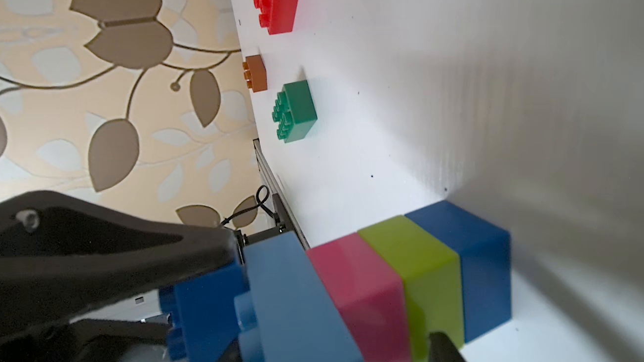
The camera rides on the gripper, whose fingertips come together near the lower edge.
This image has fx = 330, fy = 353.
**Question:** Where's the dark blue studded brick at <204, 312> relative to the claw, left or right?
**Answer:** left

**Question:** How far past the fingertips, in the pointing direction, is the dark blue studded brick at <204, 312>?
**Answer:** ~20 mm

